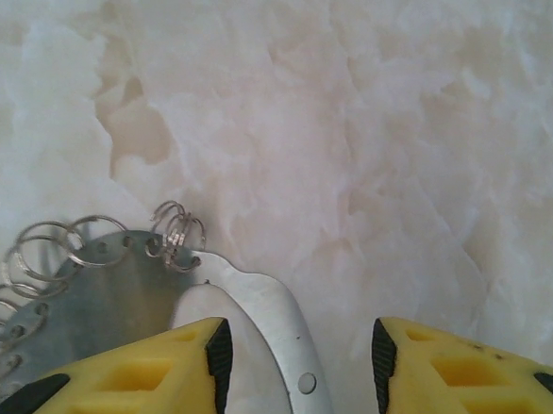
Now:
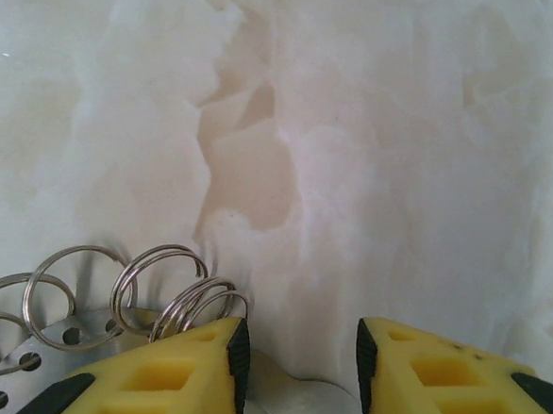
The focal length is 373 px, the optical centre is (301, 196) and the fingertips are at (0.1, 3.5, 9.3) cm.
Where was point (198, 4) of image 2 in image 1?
[75, 38]
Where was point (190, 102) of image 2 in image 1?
[86, 97]
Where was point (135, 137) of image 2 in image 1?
[57, 124]
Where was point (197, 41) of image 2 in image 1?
[81, 60]
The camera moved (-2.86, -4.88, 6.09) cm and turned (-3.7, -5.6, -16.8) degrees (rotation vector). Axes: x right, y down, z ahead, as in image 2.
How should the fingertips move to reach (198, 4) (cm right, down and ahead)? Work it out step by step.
Same point in image 1: (75, 38)
Lens distortion: small
Corrected for the turn = (75, 38) rotated by (3.7, 5.6, 16.8) degrees = (172, -36)
Parallax in y = -36 − 4 = -40 px
Pixels from centre = -36 − 196 = -232 px
Depth = (focal length × move down − pixels from centre × move ahead) / parallax = (373 × (-4.88) − (-232) × 6.09) / (-40) = (-1820.24 − (-1412.88)) / (-40) = -407.36 / (-40) = 10.2 cm
Right of the camera = (x − centre x) × depth / focal length = (198 − 301) × 10.2 / 373 = -2.8 cm
Down from the camera = (y − centre y) × depth / focal length = (4 − 196) × 10.2 / 373 = -5.3 cm
Offset = (right, down, depth) − fingertips = (-2.8, -5.3, 10.2) − (0.1, 3.5, 9.3) = (-2.9, -8.8, 0.9) cm
Would closing now pinch that exact spot? no
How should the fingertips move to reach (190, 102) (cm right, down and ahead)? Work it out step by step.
Same point in image 1: (86, 97)
Lens distortion: small
Corrected for the turn = (86, 97) rotated by (3.7, 5.6, 16.8) degrees = (167, 24)
Parallax in y = 24 − 102 = -78 px
Pixels from centre = 24 − 196 = -172 px
Depth = (focal length × move down − pixels from centre × move ahead) / parallax = (373 × (-4.88) − (-172) × 6.09) / (-78) = (-1820.24 − (-1047.48)) / (-78) = -772.76 / (-78) = 9.9 cm
Right of the camera = (x − centre x) × depth / focal length = (190 − 301) × 9.9 / 373 = -2.9 cm
Down from the camera = (y − centre y) × depth / focal length = (102 − 196) × 9.9 / 373 = -2.5 cm
Offset = (right, down, depth) − fingertips = (-2.9, -2.5, 9.9) − (0.1, 3.5, 9.3) = (-3.0, -6.0, 0.6) cm
Would closing now pinch that exact spot? no
